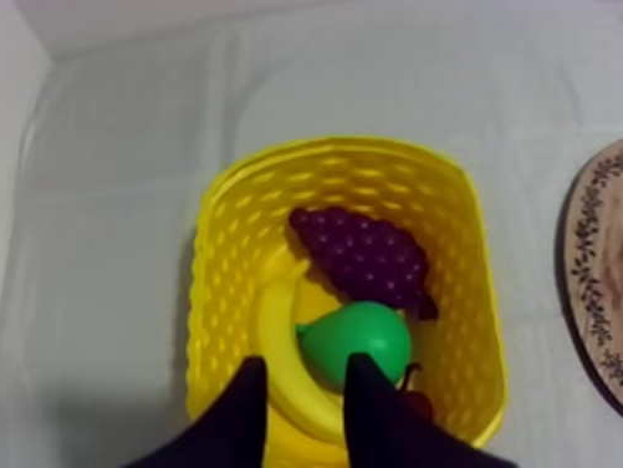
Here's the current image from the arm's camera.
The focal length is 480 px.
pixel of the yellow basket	<230, 237>
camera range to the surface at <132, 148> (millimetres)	476
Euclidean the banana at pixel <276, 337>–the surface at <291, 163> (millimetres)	129
